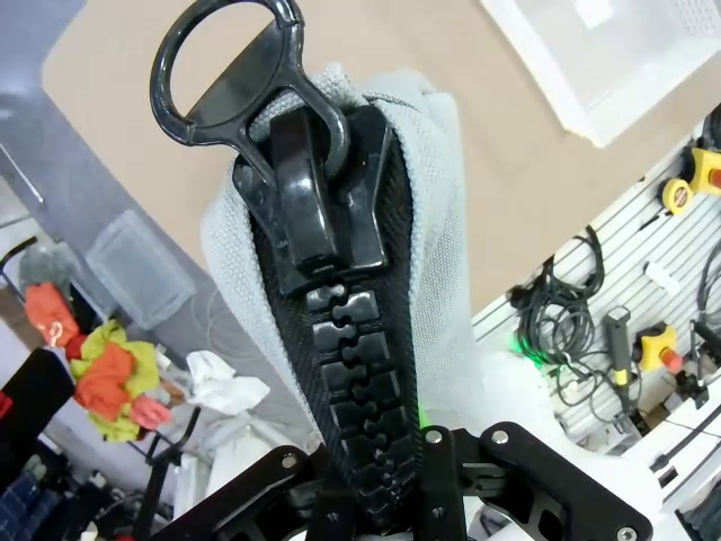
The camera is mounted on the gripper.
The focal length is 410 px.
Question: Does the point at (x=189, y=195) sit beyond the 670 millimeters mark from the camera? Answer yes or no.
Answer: no

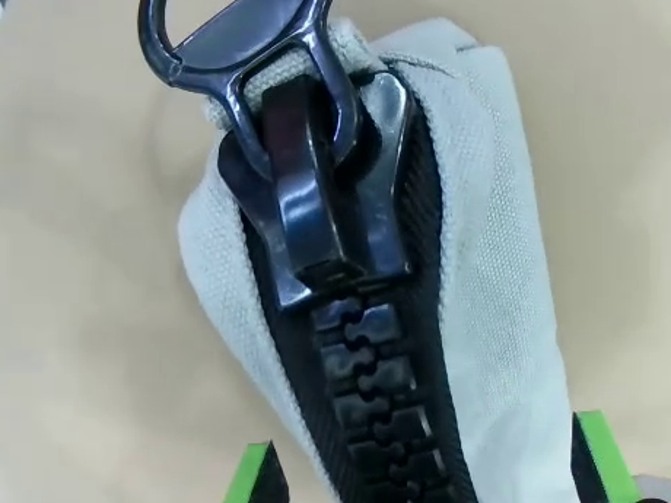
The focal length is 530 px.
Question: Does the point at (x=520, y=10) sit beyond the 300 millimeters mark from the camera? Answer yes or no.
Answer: no

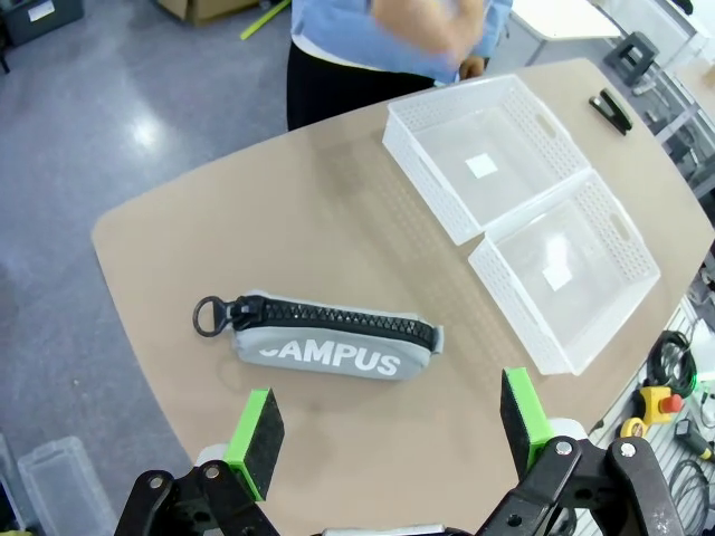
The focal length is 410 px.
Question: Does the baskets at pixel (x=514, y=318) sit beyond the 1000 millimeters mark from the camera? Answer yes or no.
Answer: no

